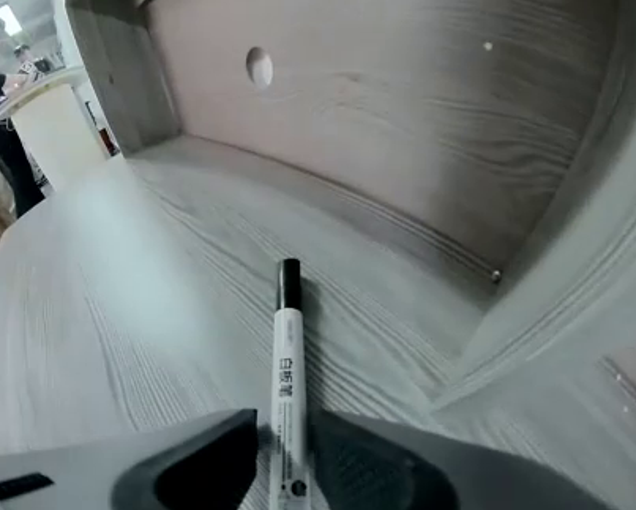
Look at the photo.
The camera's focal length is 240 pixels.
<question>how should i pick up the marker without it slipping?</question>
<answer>grip it gently but firmly around the middle of the barrel, not by the cap, which could pull off.</answer>
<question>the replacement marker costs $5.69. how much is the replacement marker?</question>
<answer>the replacement marker is $5.69.</answer>
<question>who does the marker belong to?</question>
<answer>i can't tell who owns the marker from this photo.</answer>
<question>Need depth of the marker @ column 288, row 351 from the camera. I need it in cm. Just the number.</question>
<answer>10.7</answer>
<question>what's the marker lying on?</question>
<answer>it's lying on a pale grey surface with a wood-grain pattern.</answer>
